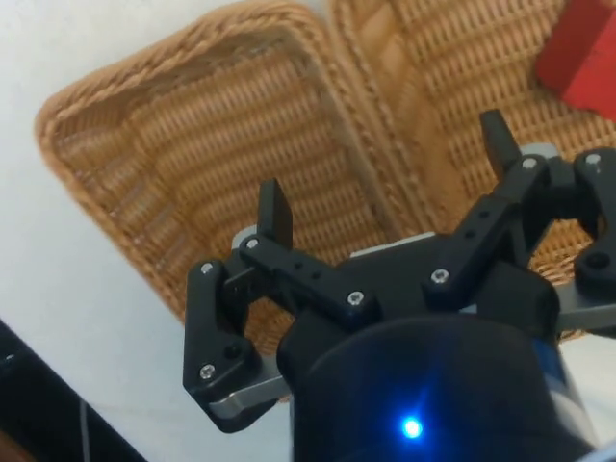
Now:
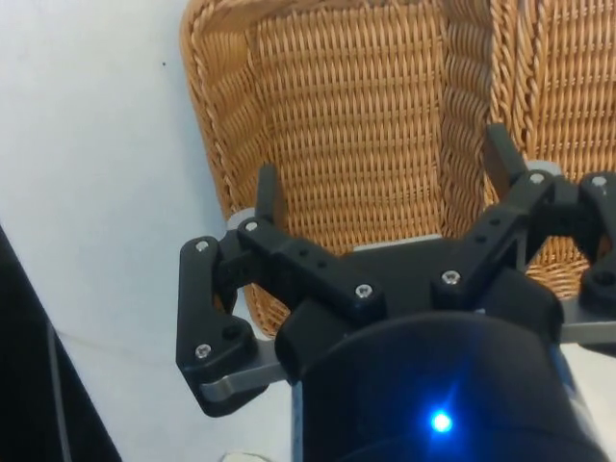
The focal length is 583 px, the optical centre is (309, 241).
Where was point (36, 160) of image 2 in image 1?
[18, 277]
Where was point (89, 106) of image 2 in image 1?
[36, 222]
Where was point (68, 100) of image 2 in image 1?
[19, 222]
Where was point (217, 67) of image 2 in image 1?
[93, 170]
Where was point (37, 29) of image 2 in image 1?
out of view
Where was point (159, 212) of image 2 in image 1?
[134, 298]
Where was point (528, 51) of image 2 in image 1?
[359, 76]
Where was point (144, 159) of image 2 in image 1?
[100, 255]
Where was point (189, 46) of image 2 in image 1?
[50, 163]
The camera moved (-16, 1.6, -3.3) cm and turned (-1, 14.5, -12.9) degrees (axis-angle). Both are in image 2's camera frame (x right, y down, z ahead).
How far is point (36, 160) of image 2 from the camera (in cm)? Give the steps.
Same point in image 1: (18, 277)
Lens distortion: small
With the camera's turn undone = (18, 277) rotated by (1, -14.5, 12.9) degrees = (-197, 176)
Parallax in x = -197 - 36 = -233 px
Pixels from centre = -197 - 309 = -506 px
Depth = (focal length * move right - pixels from centre * move ahead) / parallax = (583 * (-16) - (-506) * (-3.3)) / (-233) = (-9328 - 1669.8) / (-233) = -10997.8 / (-233) = 47.2 cm
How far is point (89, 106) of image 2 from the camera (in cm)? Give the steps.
Same point in image 1: (36, 222)
Lens distortion: small
With the camera's turn undone = (36, 222) rotated by (1, -14.5, 12.9) degrees = (-157, 118)
Parallax in x = -157 - 89 = -246 px
Pixels from centre = -157 - 309 = -466 px
Depth = (focal length * move right - pixels from centre * move ahead) / parallax = (583 * (-16) - (-466) * (-3.3)) / (-246) = (-9328 - 1537.8) / (-246) = -10865.8 / (-246) = 44.2 cm
